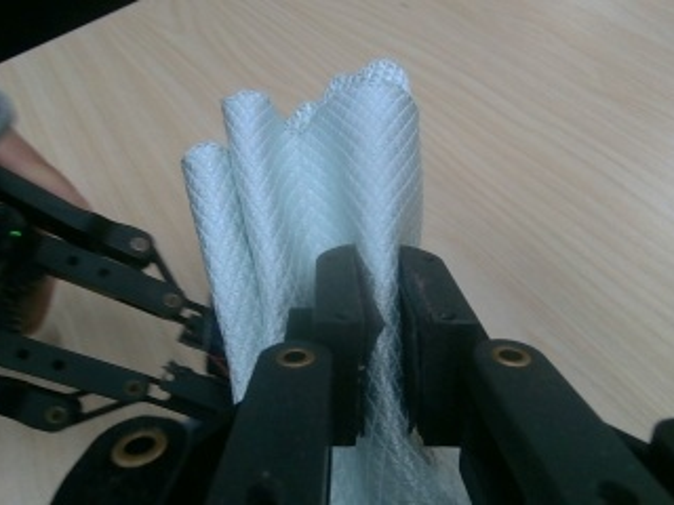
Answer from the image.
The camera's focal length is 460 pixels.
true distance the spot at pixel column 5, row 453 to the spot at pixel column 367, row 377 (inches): 8.4
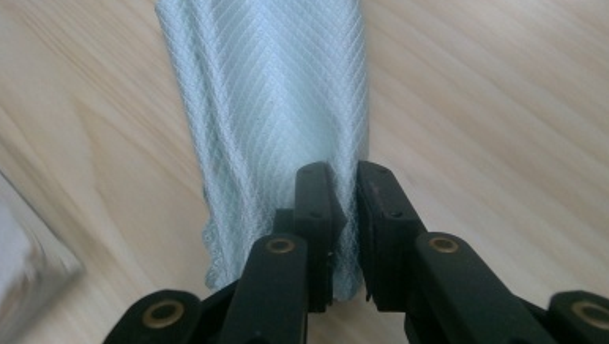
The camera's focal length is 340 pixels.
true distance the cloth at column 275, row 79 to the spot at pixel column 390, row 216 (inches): 2.5
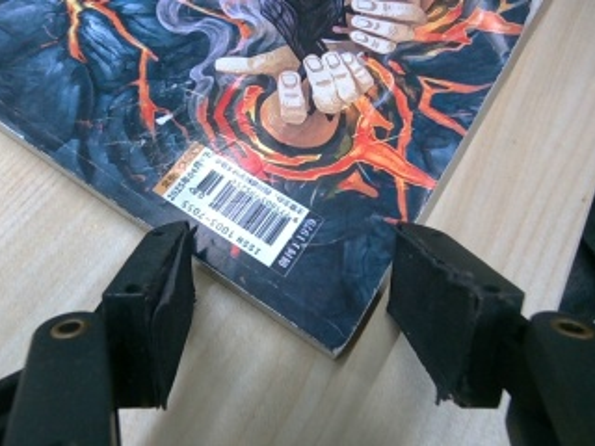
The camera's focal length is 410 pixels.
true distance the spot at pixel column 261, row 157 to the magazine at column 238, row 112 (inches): 0.7
